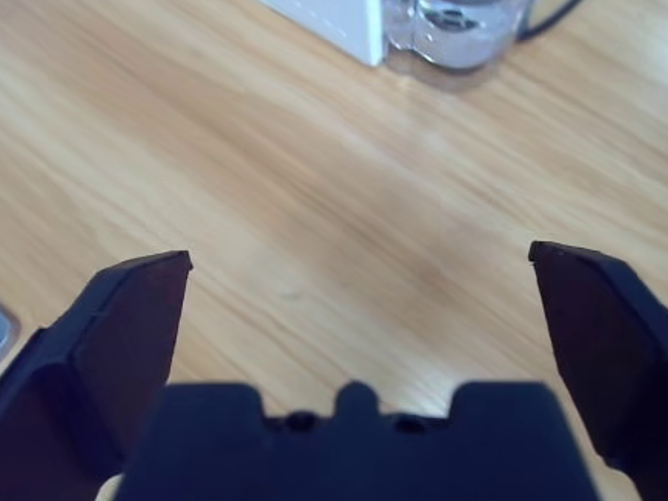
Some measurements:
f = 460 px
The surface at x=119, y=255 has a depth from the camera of 30.1 centimeters.
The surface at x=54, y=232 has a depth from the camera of 31.0 centimeters.
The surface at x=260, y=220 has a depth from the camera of 29.5 centimeters.
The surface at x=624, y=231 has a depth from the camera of 26.6 centimeters.
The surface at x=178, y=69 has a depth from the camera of 32.5 centimeters.
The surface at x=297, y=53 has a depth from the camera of 31.7 centimeters.
